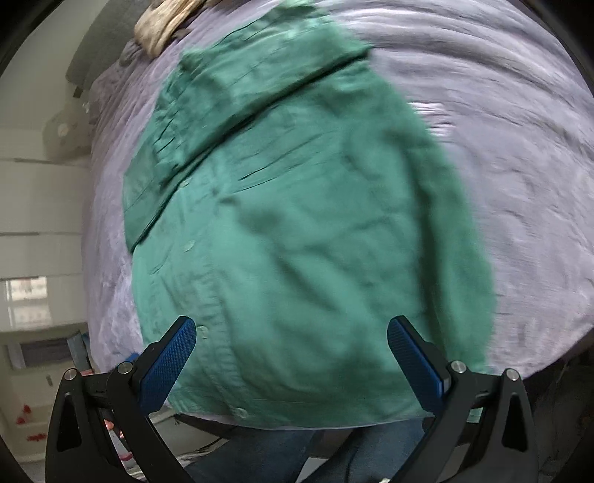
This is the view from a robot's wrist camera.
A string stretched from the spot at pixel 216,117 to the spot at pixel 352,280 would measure 27.4cm.
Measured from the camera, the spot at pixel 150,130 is 37.2cm away.
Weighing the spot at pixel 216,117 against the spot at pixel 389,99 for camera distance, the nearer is the spot at pixel 389,99.
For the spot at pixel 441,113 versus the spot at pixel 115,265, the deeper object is the spot at pixel 115,265.
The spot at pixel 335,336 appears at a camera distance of 15.3cm.
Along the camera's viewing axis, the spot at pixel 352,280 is 15.6cm out.
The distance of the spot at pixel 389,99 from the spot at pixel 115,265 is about 69.1cm.
